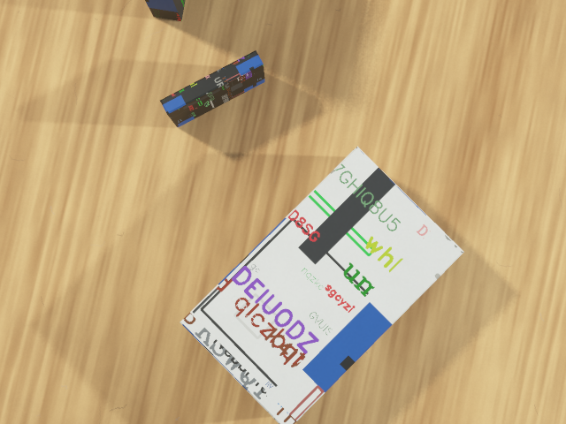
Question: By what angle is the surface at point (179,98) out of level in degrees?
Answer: 1°

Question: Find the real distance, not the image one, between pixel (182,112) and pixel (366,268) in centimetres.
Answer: 13.9 cm

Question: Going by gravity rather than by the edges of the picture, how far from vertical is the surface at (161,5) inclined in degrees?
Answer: 0°

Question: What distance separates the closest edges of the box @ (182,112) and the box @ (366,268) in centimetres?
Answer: 7.0 cm

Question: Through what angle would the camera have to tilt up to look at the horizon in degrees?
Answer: 86°

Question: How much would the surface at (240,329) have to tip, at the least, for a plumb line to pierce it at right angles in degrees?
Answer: 0°

